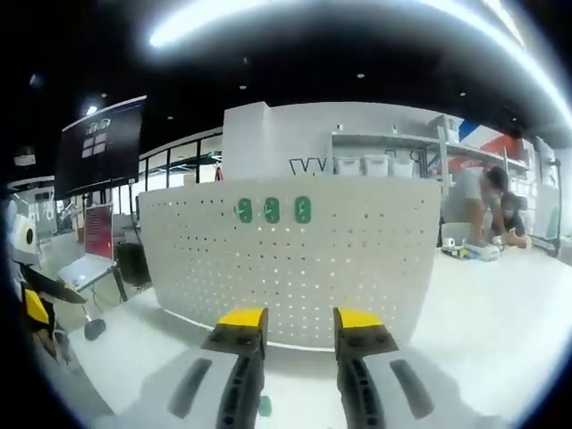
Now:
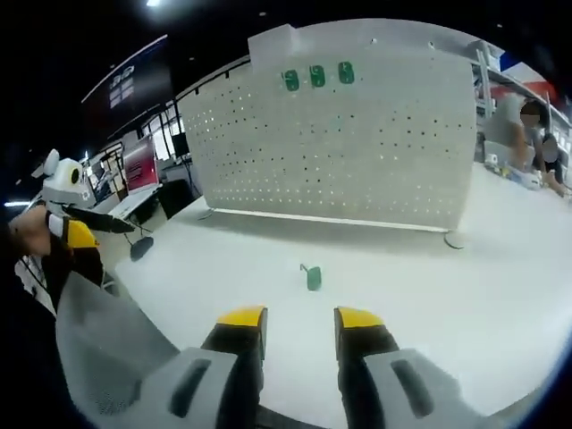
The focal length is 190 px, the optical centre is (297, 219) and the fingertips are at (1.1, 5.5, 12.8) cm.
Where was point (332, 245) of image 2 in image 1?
[283, 371]
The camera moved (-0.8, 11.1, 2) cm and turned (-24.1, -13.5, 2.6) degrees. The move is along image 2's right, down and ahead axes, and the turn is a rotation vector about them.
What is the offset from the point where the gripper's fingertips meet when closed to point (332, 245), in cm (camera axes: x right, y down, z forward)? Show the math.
Match in image 1: (283, 371)
Lens distortion: too large to triangulate
Depth by eye ~ 36.5 cm
Right of the camera = (x - centre x) * depth / focal length = (332 - 297) * 36.5 / 190 = 6.7 cm
Down from the camera = (y - centre y) * depth / focal length = (245 - 219) * 36.5 / 190 = 5.0 cm
From the fingertips = (right, down, depth) - fingertips = (6.7, 5.0, 36.5) - (1.1, 5.5, 12.8) = (5.6, -0.5, 23.7) cm
Would the fingertips close on that exact spot? no
